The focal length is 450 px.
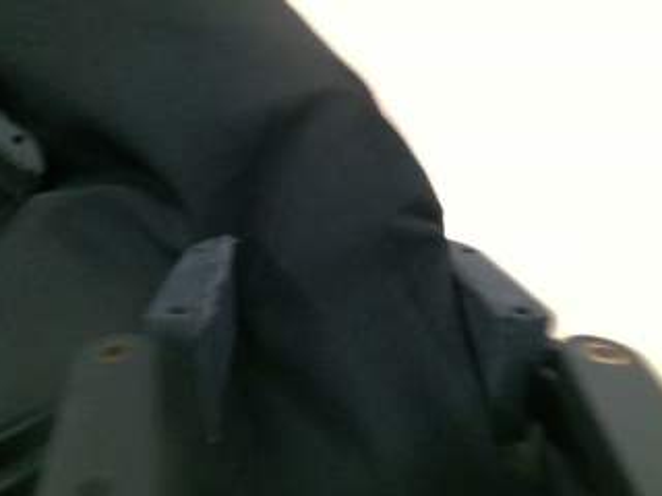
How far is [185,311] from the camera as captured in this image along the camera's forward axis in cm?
7.0

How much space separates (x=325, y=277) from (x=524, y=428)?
0.042 metres

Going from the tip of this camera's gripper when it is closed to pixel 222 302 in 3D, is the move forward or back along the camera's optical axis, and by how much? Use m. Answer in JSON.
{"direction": "back", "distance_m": 0.033}

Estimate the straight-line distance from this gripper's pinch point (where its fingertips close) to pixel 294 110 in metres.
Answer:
0.042

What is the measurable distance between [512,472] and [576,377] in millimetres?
19

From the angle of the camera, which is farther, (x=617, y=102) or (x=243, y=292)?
(x=617, y=102)

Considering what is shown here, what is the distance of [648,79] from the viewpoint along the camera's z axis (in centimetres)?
15.0

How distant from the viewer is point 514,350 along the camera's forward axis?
0.072 meters

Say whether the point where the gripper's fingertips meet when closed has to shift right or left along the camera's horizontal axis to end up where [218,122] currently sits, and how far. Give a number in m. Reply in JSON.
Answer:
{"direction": "left", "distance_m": 0.026}

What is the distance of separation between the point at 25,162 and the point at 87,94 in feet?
0.080

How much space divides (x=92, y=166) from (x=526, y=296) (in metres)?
0.109

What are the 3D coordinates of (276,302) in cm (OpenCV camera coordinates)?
(-1.1, 1.1, 9.1)

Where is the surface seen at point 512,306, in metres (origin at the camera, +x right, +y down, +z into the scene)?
(0.029, 0.009, 0.075)

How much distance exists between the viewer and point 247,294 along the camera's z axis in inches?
3.76

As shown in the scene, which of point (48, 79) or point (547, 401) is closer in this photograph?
point (547, 401)

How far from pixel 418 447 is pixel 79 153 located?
0.107 metres

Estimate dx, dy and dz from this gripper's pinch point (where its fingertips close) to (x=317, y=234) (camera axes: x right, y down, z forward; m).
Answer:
(-0.001, -0.009, -0.018)

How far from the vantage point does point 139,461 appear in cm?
4.5

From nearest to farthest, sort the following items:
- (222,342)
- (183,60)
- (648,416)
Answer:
(648,416) < (222,342) < (183,60)

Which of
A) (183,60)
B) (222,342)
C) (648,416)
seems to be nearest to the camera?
(648,416)

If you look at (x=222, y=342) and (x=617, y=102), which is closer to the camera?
(x=222, y=342)

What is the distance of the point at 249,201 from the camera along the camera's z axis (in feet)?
0.351

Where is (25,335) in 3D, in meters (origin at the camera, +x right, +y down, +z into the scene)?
(-0.058, 0.017, 0.080)

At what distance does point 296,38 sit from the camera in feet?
0.426

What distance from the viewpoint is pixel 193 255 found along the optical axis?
0.091m

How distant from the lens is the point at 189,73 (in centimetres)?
11.1
